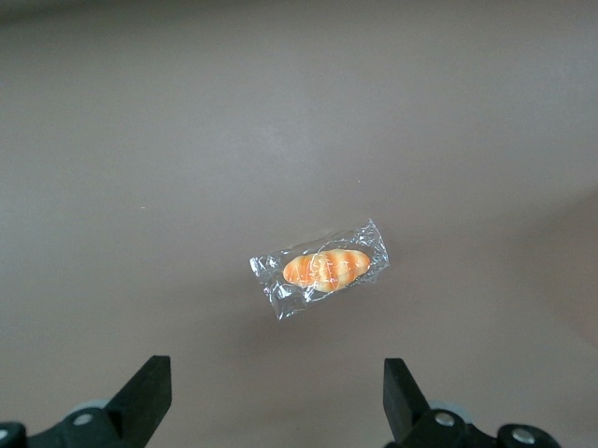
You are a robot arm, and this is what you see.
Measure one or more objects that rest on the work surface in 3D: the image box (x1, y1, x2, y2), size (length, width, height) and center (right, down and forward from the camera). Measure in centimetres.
- plastic wrapped bread: [250, 220, 390, 319], [20.5, 10.4, 2.6], [3.9, 7.3, 56.5] cm

